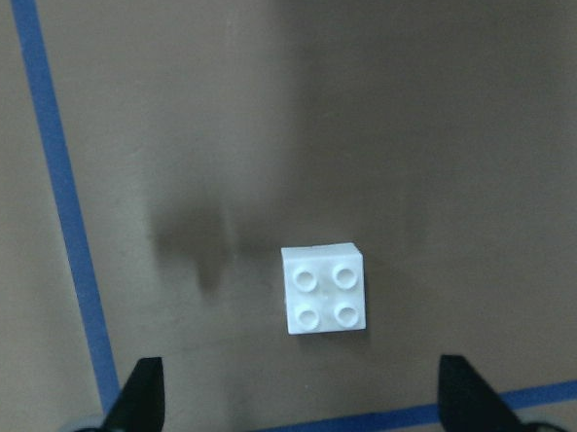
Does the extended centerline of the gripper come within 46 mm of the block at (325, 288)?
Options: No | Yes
Yes
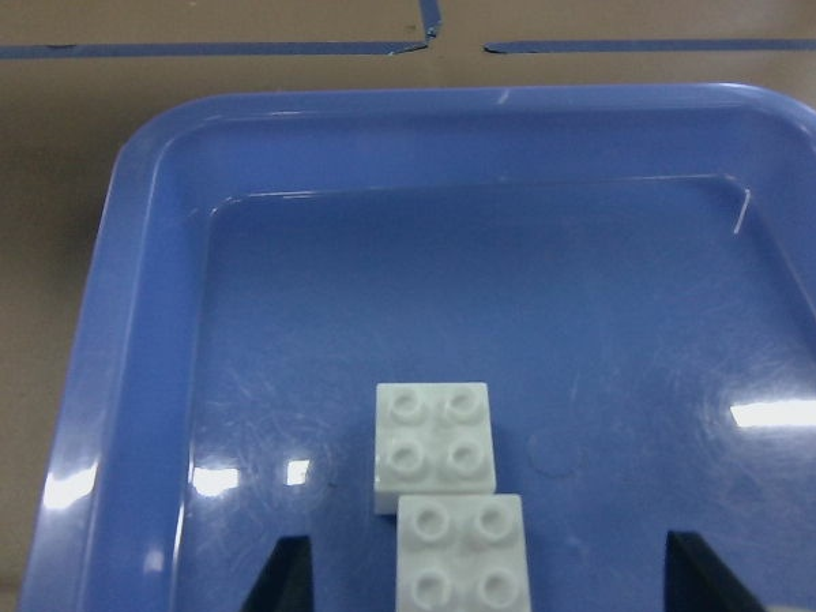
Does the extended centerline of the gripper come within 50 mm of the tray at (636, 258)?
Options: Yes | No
No
